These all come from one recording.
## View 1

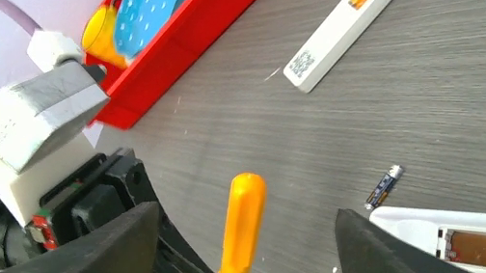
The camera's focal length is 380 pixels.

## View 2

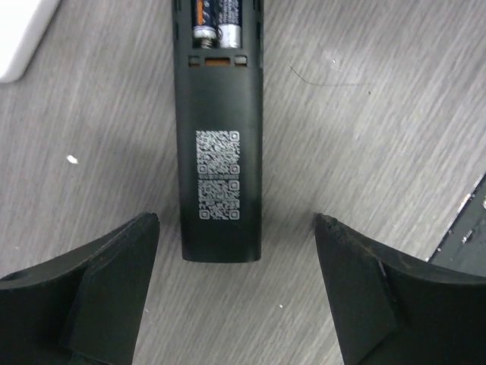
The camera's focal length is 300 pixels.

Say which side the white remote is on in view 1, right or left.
right
